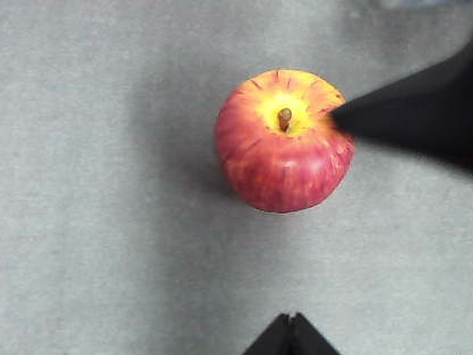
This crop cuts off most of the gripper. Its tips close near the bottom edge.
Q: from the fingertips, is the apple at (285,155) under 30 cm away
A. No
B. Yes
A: B
